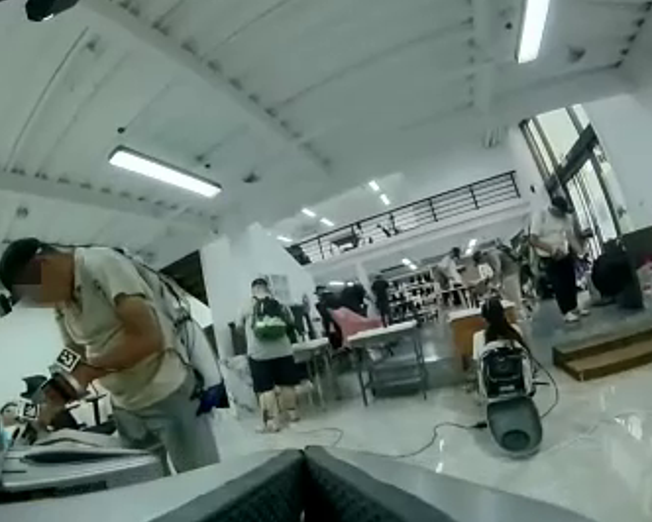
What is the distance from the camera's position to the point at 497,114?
2.877 metres

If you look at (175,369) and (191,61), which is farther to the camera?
(191,61)

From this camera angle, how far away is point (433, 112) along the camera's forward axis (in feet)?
9.838

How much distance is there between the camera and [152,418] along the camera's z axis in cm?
91.0

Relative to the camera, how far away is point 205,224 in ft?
13.095

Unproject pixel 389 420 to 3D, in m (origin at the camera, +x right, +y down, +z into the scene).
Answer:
(0.555, 1.332, 2.236)

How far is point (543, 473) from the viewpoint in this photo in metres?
1.027

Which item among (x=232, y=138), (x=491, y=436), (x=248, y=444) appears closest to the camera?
(x=491, y=436)

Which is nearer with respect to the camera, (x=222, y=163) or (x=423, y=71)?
(x=423, y=71)

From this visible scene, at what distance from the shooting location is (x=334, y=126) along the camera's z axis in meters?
2.872

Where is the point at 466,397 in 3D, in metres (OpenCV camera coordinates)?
(1.270, 1.183, 2.330)

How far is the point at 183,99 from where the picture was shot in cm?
198.7

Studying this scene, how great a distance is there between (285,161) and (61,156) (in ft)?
7.281

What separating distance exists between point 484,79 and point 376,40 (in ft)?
3.830

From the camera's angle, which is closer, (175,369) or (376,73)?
(175,369)

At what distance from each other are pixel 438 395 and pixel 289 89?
3.030 m

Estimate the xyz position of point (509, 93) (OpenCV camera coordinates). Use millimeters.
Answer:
(1986, -1854, 2777)

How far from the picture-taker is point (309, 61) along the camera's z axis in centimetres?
203.2

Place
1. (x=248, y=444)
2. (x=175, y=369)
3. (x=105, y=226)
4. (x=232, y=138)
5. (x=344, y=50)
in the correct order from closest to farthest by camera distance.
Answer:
(x=175, y=369) → (x=344, y=50) → (x=248, y=444) → (x=232, y=138) → (x=105, y=226)

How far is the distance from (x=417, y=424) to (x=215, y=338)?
3181 millimetres

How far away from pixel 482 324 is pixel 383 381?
1.191 metres

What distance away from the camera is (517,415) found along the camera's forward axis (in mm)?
1445

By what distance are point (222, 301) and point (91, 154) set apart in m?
2.649
